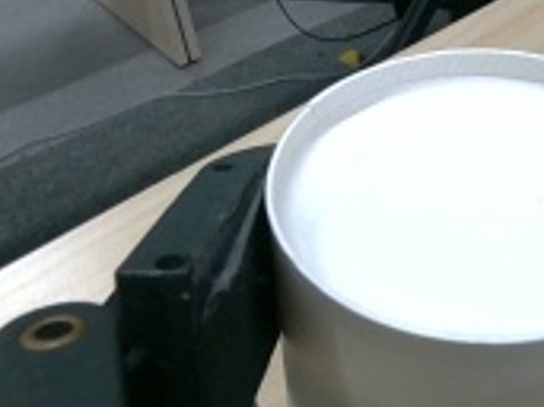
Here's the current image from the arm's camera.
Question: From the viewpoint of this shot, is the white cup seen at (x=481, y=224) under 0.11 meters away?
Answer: yep

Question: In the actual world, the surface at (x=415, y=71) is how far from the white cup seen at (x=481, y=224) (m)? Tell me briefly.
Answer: 0.033 meters or so.

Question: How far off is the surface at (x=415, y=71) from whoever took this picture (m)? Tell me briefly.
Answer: Approximately 0.106 meters.

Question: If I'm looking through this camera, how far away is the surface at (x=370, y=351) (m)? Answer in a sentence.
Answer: It's roughly 0.076 meters from the lens.

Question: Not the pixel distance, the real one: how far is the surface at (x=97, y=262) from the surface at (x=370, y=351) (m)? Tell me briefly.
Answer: Somewhere around 0.256 meters.

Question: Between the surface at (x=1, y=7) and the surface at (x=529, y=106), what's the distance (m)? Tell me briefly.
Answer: Approximately 2.087 meters.

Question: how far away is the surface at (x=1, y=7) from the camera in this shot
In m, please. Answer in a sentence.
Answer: It's 1.983 meters away.

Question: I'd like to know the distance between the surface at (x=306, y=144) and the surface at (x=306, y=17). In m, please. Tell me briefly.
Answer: roughly 1.699 meters

